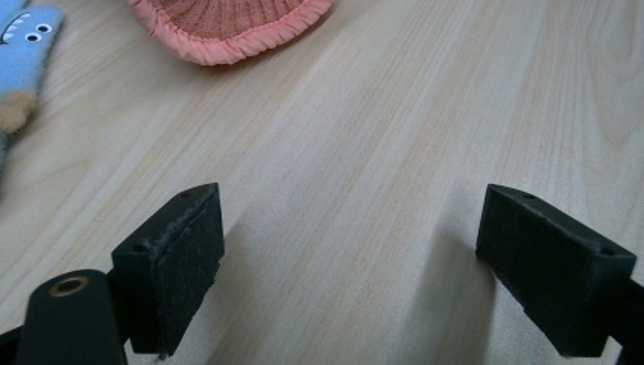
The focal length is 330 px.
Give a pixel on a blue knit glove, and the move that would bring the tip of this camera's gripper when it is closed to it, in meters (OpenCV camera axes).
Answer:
[23,52], offset (-0.131, -0.060, 0.019)

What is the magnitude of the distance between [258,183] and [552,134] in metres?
0.111

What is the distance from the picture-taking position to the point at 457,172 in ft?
0.380

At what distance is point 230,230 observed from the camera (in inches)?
4.16

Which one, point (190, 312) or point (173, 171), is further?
point (173, 171)

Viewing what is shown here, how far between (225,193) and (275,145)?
2.5 centimetres

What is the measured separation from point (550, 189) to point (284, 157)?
0.305 feet

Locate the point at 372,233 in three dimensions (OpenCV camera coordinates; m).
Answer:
(0.016, 0.016, 0.105)

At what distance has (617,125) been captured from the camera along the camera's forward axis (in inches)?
4.96

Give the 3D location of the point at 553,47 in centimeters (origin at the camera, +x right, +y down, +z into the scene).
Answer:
(10.4, -6.0, 14.6)

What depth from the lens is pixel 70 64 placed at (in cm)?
14.1

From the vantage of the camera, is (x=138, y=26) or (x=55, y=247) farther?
(x=138, y=26)

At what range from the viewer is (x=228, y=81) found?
136mm

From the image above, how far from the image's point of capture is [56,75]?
137mm

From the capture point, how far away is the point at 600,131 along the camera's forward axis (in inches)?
4.90

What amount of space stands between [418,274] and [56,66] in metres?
0.167

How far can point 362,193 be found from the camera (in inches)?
4.40
